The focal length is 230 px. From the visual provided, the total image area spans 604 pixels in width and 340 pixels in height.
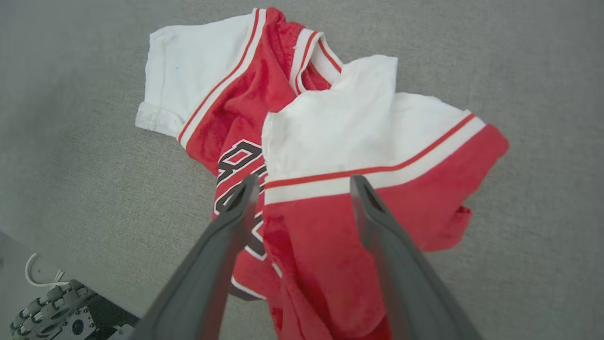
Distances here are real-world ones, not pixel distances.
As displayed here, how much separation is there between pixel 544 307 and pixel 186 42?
0.38 m

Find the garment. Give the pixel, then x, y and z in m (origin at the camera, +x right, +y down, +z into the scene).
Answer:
(330,128), at (0.021, -0.029, 0.166)

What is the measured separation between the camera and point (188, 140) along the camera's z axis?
0.19 metres

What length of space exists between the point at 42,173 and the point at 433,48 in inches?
16.54

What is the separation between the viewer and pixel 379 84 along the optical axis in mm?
177

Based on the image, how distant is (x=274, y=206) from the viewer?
146mm

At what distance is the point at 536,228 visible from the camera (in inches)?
6.28

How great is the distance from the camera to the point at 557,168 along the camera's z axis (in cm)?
16.7

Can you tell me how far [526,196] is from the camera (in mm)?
165

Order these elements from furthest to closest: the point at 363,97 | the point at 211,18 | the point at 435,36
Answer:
the point at 211,18, the point at 435,36, the point at 363,97

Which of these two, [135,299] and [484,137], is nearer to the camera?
[484,137]

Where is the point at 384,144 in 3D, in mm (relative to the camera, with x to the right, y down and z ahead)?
(59, -16, 162)

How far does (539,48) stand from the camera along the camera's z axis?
0.20m

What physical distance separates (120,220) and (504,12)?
1.393 ft

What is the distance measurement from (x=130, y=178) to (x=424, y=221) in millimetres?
254

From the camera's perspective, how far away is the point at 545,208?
16.1 centimetres

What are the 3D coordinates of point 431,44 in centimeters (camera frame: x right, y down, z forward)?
(12.1, -11.5, 21.0)

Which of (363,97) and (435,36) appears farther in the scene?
(435,36)
